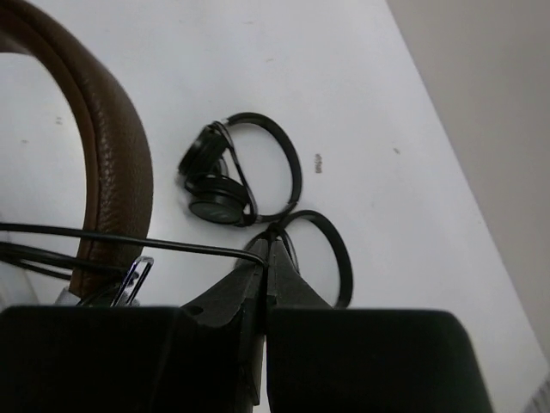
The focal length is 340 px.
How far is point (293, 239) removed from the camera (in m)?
0.470

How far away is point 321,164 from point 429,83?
0.314m

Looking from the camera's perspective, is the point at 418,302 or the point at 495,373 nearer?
the point at 418,302

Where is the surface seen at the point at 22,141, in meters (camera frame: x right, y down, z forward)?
(-0.278, -0.067, 0.357)

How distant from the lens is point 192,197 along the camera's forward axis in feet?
1.262

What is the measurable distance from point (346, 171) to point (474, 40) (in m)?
0.311

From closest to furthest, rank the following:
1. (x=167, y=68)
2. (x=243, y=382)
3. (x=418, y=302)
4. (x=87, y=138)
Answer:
(x=243, y=382)
(x=87, y=138)
(x=167, y=68)
(x=418, y=302)

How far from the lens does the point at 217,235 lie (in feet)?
1.401

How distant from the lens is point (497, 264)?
2.135ft

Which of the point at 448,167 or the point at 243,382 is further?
the point at 448,167

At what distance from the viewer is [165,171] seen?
1.356 feet

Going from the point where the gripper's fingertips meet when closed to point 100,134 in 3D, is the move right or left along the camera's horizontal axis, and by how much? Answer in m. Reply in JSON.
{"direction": "left", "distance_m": 0.052}

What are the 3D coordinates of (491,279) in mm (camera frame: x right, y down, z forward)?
(399, 143, 636)

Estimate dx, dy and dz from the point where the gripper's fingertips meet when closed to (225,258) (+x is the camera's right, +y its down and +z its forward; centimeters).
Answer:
(-6.6, 5.0, 27.7)

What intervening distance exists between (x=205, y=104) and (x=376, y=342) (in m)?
0.460

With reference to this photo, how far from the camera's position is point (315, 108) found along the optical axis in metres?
0.532

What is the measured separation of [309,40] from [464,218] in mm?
429

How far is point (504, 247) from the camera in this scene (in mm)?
646

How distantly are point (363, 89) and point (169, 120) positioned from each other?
0.338m

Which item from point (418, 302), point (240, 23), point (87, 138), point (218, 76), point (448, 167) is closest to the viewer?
point (87, 138)

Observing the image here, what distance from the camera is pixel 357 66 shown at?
589mm

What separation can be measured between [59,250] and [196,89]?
255 mm

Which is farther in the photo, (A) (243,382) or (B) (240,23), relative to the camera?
(B) (240,23)

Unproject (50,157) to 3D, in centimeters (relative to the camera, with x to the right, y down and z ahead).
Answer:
(-25.4, -5.1, 36.5)

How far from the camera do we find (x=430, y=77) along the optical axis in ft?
2.105

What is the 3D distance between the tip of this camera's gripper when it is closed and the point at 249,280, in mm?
54

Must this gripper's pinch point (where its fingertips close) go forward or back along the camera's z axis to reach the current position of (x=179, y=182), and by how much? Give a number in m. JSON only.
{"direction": "forward", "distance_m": 0.270}
